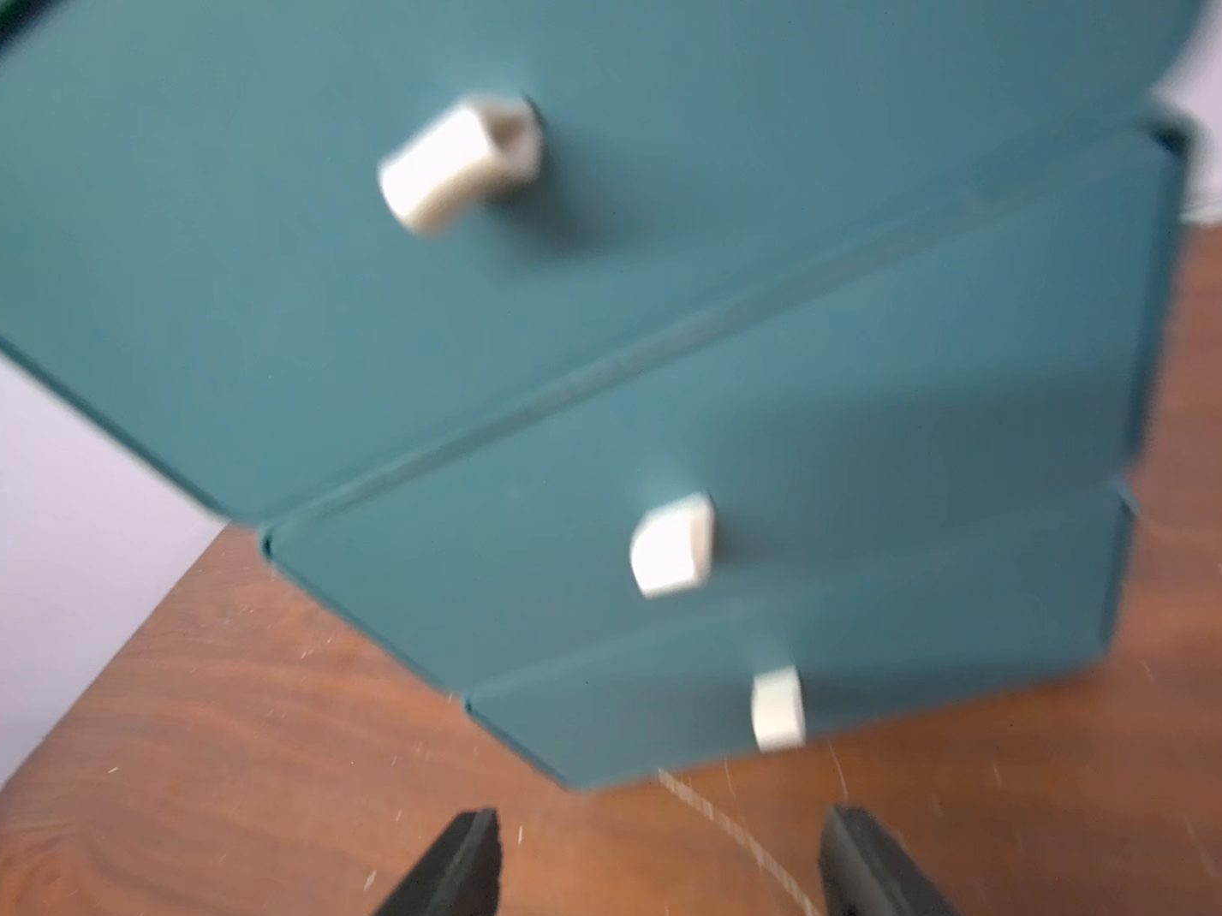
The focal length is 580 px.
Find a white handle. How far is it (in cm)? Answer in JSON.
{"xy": [469, 158], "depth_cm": 7.5}
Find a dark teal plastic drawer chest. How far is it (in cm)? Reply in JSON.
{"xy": [812, 301], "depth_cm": 10.1}
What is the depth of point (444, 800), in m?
0.26
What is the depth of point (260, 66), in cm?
8.1
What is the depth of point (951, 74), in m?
0.08
